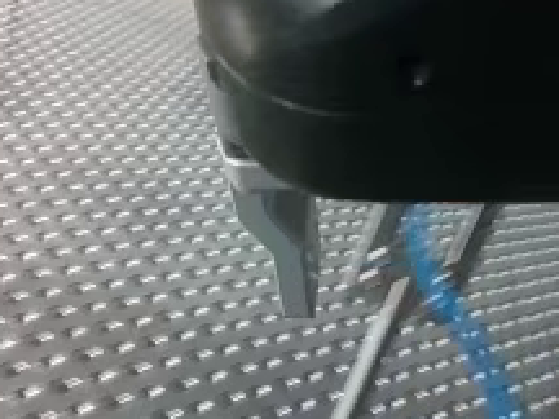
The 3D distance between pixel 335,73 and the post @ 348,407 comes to 0.17 meters.
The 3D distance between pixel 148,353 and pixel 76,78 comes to 0.29 meters.
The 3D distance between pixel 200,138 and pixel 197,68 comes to 0.13 meters.
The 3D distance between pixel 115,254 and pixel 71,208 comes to 0.04 meters.
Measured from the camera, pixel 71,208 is 0.42 meters away.
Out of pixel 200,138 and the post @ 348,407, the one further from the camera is pixel 200,138.
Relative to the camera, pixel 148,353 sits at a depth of 0.34 meters.
